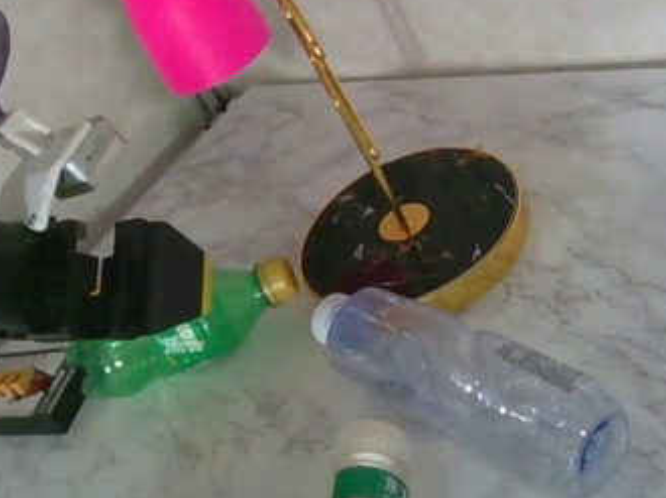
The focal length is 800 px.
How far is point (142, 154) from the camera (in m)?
0.864
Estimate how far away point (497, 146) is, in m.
0.573
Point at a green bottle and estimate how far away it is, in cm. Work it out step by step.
Position in the image: (120, 367)
Opposite edges: (85, 383), (294, 273)
Apparent span = sqrt((294 - 85)**2 + (383 - 273)**2) = 236 px
True span ~ 16.1 cm
Depth = focal length * true span / apparent span = 800 * 16.1 / 236 = 54.6 cm
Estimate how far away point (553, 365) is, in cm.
35.2
